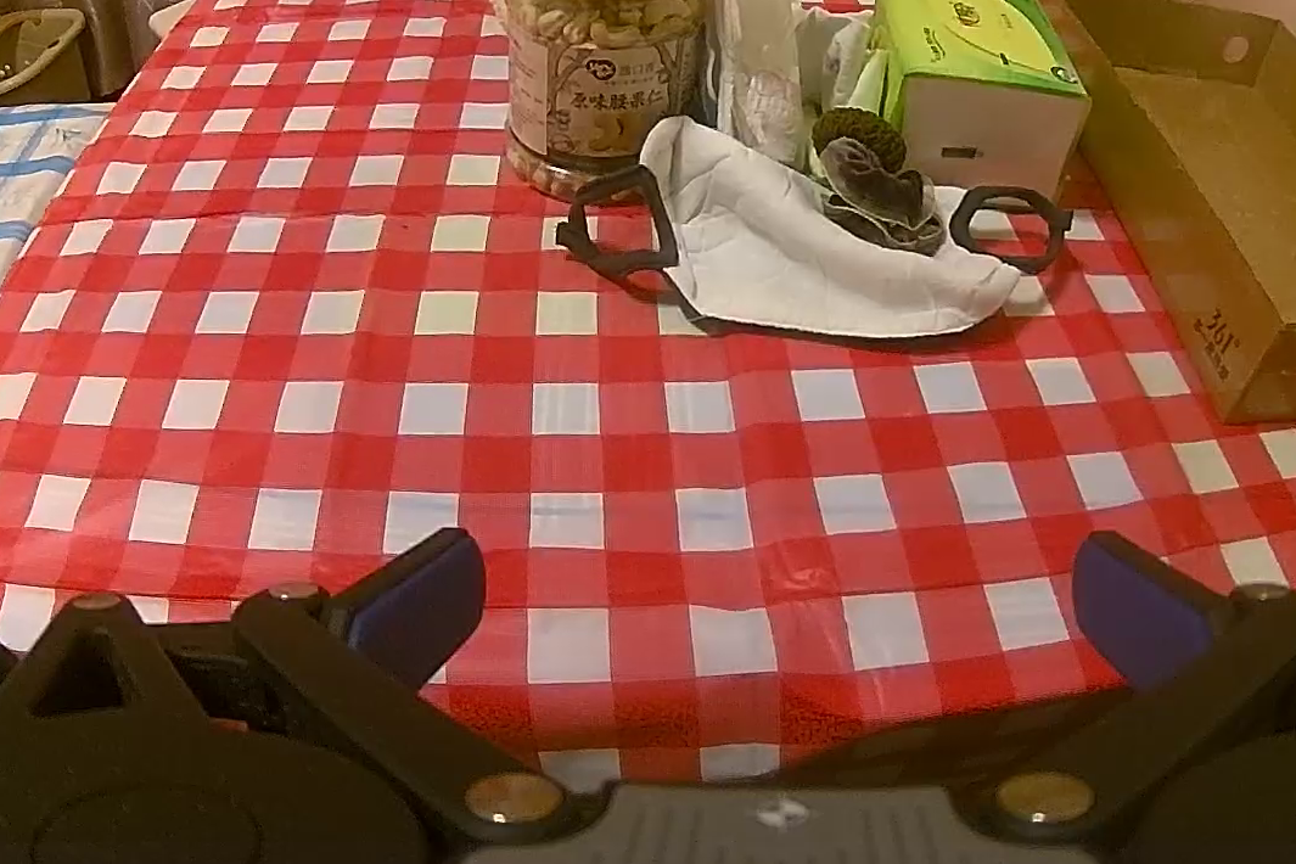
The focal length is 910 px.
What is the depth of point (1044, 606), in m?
0.320
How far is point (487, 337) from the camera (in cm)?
38.7
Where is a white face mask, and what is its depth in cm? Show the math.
Pixel: (746, 242)
Edges: (583, 193), (1014, 286)
Size in pixels = √((1014 - 583)² + (286 - 193)²) = 441 px
Physical size ≈ 20.1 cm
Distance from the camera = focal length · physical size / size in pixels = 910 · 20.1 / 441 = 41.5 cm
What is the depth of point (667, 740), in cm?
27.2
